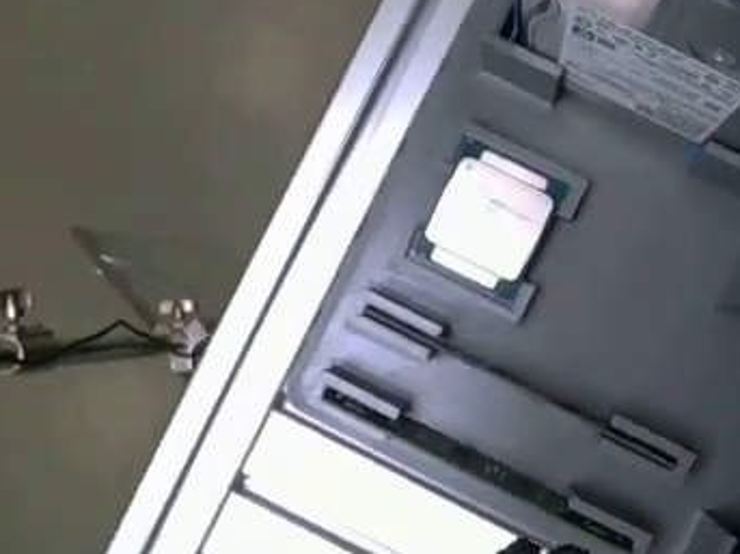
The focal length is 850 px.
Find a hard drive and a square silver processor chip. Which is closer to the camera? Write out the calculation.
Hard drive: at (728, 20), depth ≈ 21.7 cm
Square silver processor chip: at (492, 214), depth ≈ 33.5 cm
Comparison: 21.7 < 33.5
Closer to the camera: hard drive
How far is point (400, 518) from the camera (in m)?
0.361
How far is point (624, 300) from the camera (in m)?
0.346
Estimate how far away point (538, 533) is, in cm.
35.2
